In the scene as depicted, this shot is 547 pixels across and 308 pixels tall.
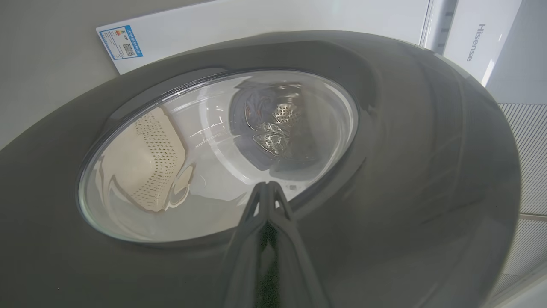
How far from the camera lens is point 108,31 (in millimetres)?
488

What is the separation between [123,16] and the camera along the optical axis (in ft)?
1.517

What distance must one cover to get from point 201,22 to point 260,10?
12.5 cm

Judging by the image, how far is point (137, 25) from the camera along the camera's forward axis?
45.3 centimetres

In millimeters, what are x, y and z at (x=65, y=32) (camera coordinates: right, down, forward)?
(-441, -245, 417)

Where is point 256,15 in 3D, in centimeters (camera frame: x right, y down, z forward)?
(-2.9, -24.0, 37.5)

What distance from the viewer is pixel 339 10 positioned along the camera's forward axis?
0.344 meters

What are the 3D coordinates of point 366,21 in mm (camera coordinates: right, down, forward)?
(155, -209, 340)

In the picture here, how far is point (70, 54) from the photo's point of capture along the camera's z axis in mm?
432

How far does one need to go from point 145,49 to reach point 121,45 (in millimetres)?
77

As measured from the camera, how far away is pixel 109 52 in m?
0.509

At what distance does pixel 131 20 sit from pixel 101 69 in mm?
148

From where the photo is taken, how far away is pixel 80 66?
0.453 m

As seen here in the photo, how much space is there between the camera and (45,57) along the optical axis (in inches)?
15.40

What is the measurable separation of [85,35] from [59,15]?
58 millimetres

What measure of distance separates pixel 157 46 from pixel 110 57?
0.486 ft

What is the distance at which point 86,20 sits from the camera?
1.481 ft
